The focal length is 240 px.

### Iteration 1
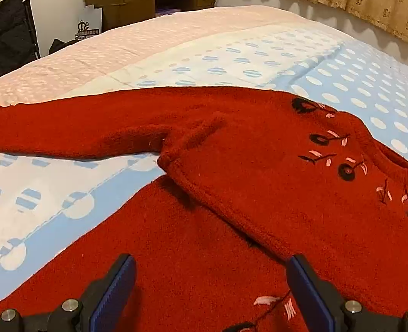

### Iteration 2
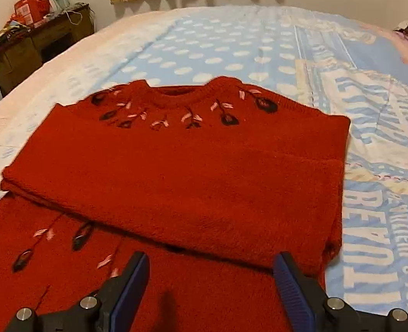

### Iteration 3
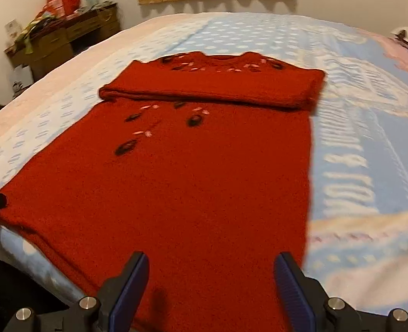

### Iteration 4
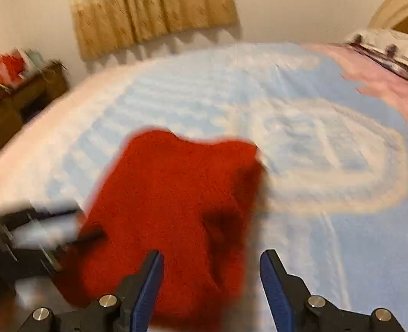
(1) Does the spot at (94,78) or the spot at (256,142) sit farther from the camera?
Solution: The spot at (94,78)
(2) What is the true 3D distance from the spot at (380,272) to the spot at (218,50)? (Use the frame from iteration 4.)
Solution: About 1.173 meters
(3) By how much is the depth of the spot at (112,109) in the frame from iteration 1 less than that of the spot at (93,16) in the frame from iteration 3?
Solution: 1.549 meters
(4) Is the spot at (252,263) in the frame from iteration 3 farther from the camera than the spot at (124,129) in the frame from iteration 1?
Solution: No
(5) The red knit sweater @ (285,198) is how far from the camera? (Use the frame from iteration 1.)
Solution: About 0.175 meters
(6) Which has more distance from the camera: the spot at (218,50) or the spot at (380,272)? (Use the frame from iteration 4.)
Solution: The spot at (218,50)
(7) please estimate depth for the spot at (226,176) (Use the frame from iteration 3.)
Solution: About 0.201 meters
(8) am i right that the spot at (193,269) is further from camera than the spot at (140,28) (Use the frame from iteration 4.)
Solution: No
